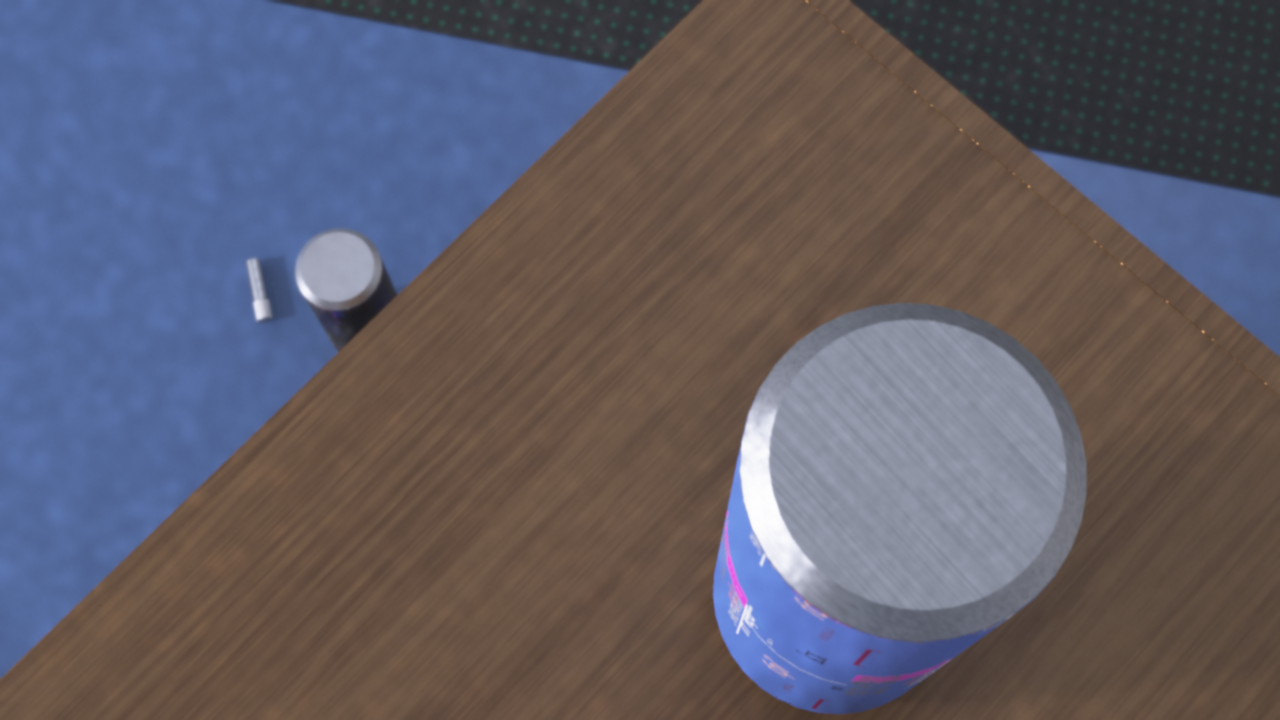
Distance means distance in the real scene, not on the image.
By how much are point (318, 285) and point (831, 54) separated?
0.691m

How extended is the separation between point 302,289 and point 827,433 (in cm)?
84.8

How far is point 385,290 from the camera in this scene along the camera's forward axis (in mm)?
1107

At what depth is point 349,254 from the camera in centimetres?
108.5

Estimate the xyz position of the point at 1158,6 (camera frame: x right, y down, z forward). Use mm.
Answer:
(676, -461, 2311)

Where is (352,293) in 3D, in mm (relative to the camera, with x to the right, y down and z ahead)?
(-175, -40, 1078)

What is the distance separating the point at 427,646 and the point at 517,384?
0.063 metres

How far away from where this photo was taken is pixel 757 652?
0.348 m

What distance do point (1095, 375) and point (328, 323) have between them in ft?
2.513

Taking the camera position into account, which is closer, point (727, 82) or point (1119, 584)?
point (1119, 584)

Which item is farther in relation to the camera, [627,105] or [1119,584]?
[627,105]

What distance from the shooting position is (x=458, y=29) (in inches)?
90.92

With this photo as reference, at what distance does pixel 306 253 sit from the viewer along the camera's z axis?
3.561 feet

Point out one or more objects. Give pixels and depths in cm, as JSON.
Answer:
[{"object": "battery", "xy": [259, 290], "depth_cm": 120.9}]

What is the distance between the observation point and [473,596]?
39.7cm

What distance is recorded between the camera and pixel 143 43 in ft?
4.177

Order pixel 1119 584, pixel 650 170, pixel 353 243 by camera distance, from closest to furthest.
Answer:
pixel 1119 584 → pixel 650 170 → pixel 353 243

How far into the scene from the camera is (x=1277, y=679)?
0.390 metres
